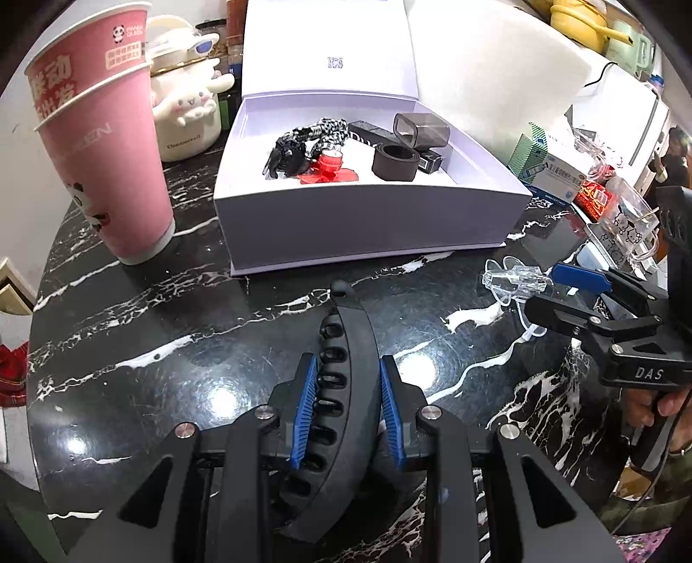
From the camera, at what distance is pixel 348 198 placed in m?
0.134

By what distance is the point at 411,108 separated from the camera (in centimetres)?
28.3

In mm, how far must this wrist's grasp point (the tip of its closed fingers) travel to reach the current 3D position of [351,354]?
18

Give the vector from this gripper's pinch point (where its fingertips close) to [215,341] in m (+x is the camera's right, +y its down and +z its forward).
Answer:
(-0.071, -0.008, 0.002)

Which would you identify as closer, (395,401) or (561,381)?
(395,401)

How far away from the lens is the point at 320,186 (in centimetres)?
12.4

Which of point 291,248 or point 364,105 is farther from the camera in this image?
point 364,105

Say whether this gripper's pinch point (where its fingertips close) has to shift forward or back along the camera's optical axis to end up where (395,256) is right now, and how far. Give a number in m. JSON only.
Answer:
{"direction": "forward", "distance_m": 0.051}

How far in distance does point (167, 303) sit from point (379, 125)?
1.051 feet

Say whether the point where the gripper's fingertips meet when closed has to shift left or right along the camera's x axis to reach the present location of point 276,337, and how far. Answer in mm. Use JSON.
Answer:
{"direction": "left", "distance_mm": 37}

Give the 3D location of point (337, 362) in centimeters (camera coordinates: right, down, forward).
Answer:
(-0.3, 3.1, 11.4)

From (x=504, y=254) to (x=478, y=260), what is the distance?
0.117ft

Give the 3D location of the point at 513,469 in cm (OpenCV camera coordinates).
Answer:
(4.5, 4.7, 4.8)

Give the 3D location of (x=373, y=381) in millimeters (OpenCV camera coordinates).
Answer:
(12, 38, 108)

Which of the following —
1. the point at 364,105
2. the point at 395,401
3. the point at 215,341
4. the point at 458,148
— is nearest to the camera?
the point at 395,401

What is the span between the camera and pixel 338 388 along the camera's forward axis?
0.109 metres

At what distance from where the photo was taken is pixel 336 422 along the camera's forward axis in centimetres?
9.6

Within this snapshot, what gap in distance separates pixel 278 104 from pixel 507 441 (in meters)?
0.349

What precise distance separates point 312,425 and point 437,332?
0.092 metres

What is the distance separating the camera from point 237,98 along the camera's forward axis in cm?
25.7

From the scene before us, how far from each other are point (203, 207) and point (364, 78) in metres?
0.248

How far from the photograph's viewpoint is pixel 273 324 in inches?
5.65

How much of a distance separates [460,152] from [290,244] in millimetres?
208

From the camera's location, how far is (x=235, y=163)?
0.167 m

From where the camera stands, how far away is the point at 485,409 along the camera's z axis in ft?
0.408

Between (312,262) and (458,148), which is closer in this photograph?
(312,262)

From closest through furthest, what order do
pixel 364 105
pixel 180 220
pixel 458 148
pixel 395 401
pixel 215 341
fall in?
pixel 395 401 < pixel 215 341 < pixel 180 220 < pixel 458 148 < pixel 364 105
